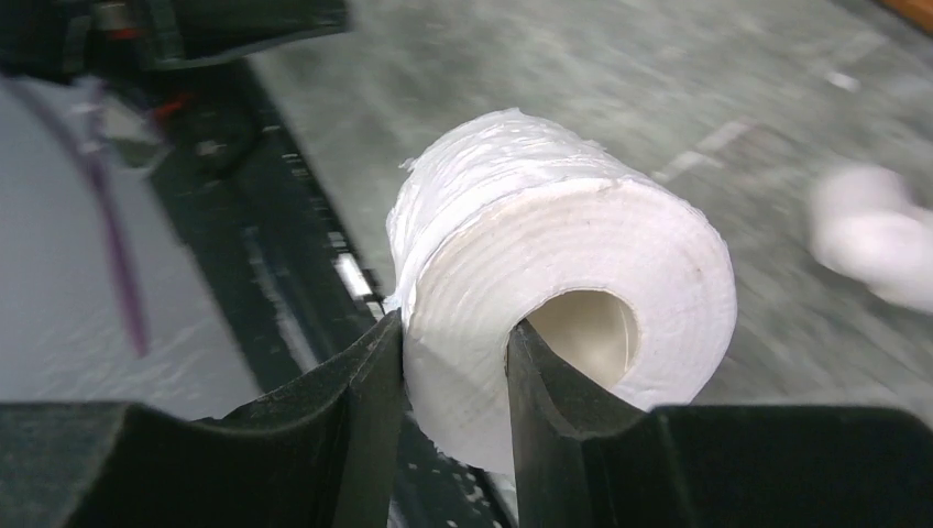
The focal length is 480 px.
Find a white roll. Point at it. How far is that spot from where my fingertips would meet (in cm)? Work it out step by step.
Where the fingertips would meet: at (456, 321), depth ≈ 14.9 cm
White roll: at (869, 224), depth ≈ 17.4 cm
Forward = object depth - fingertip depth = 17.4 - 14.9 = 2.5 cm
Right of the fingertips ≈ 15.1 cm
Down from the fingertips ≈ -3.2 cm
Total distance = sqrt(forward^2 + right^2 + down^2) = sqrt(2.5^2 + 15.1^2 + (-3.2)^2) = 15.6 cm
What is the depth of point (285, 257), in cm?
32.7
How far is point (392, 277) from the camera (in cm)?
30.0
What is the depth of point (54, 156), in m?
0.418
